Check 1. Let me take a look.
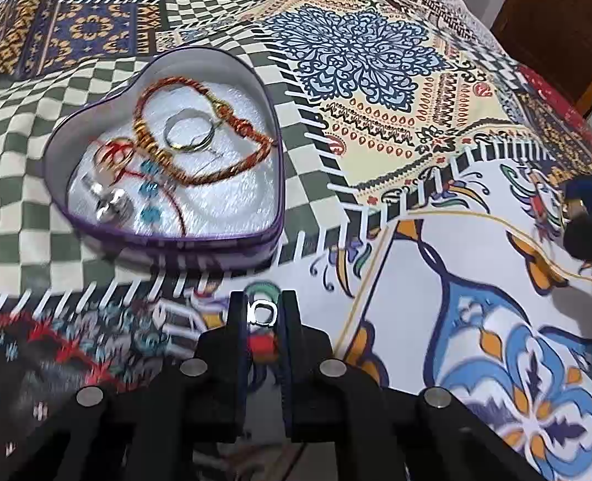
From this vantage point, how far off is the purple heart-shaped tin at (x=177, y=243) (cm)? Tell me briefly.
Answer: 10.8 cm.
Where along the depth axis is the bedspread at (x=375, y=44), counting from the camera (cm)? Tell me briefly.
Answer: About 21.2 cm.
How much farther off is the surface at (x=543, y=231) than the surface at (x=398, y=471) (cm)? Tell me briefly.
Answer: About 7.2 cm.
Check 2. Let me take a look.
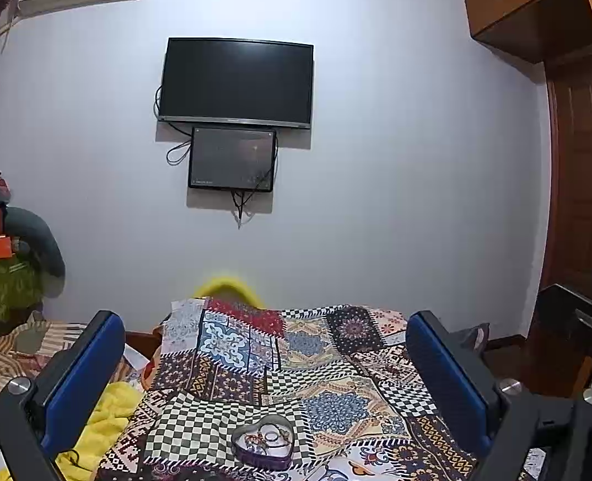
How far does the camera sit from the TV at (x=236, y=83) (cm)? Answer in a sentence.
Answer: It's 145.9 cm away.
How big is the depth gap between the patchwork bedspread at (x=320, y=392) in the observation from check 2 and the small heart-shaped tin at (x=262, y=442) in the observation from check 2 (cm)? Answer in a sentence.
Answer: I'd say 18.0 cm.
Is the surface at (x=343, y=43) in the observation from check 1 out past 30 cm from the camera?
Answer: No
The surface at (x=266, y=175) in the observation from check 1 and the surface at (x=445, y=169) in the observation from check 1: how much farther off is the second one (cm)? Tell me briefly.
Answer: Just about 2.4 cm.
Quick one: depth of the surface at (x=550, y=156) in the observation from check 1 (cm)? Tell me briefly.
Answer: Maybe 17.0 cm.
